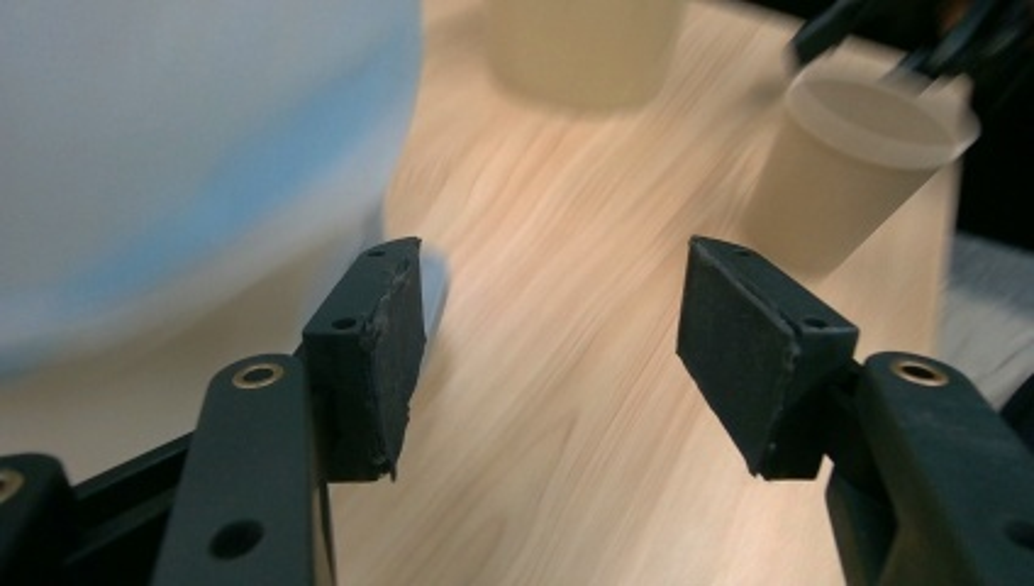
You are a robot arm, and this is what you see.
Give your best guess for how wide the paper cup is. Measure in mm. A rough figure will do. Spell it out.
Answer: seventy-one millimetres
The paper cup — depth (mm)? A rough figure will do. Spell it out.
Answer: two hundred seventeen millimetres
